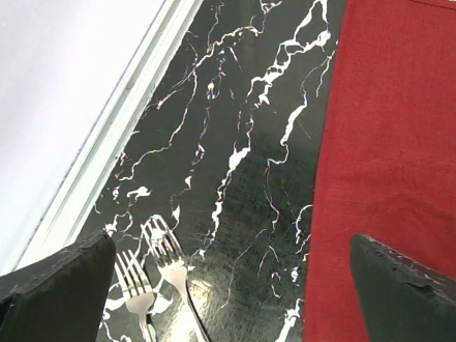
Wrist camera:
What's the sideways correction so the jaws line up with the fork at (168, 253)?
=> Something like 6.6 cm left.
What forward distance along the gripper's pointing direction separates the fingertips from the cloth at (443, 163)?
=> Still 19.2 cm.
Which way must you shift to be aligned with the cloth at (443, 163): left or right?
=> That's right.
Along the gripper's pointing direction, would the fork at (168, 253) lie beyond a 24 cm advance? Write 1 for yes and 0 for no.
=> 0
